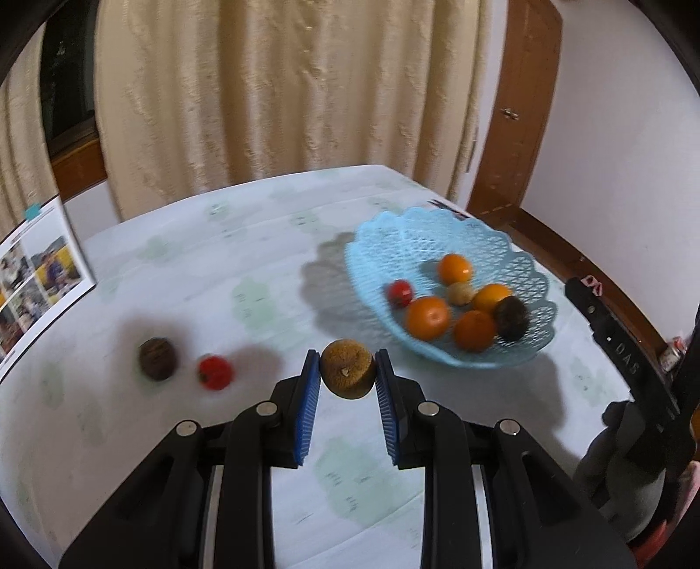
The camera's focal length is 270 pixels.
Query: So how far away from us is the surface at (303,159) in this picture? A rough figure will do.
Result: 63 cm
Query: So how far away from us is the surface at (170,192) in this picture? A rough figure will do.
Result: 52 cm
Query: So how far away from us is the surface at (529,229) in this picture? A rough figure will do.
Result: 201 cm
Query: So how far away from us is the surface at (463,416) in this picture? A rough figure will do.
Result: 18 cm
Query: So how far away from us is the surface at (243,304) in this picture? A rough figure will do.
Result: 25 cm
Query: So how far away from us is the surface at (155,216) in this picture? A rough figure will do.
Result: 33 cm
